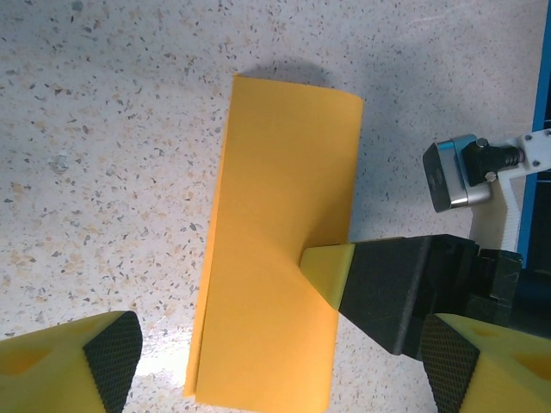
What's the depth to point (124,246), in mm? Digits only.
170
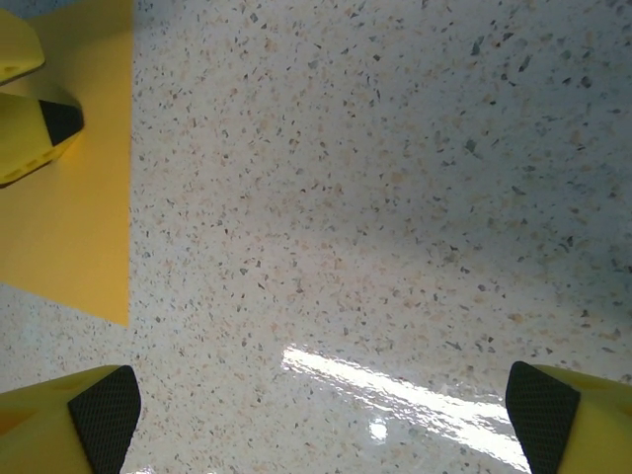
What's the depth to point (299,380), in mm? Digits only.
169
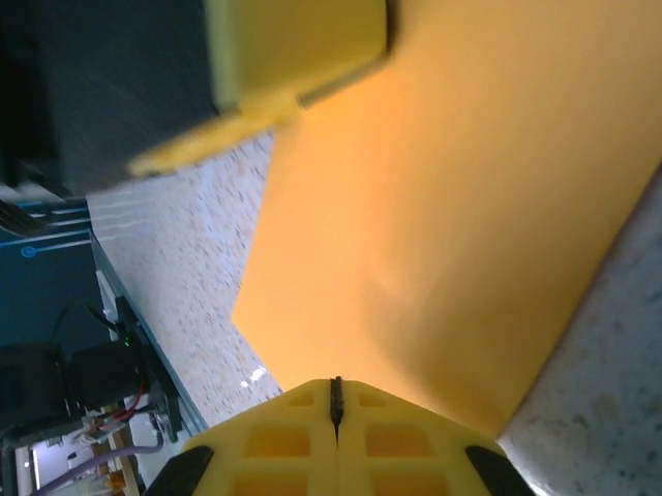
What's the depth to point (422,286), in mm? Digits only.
97
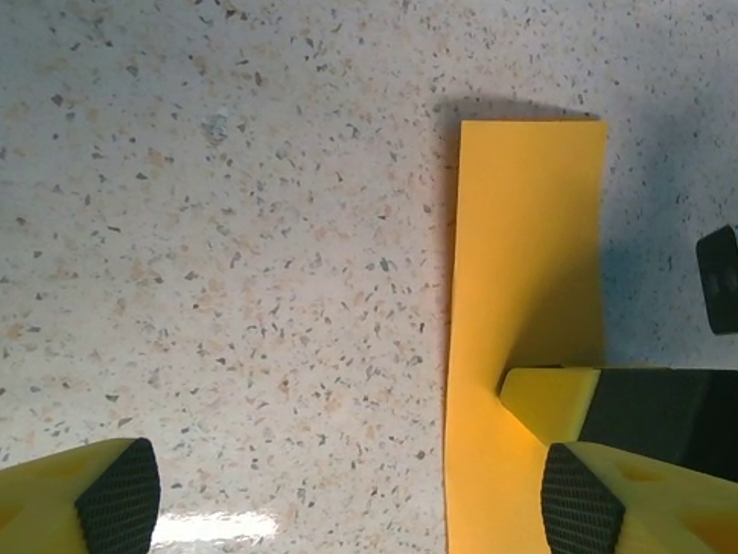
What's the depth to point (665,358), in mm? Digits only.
326
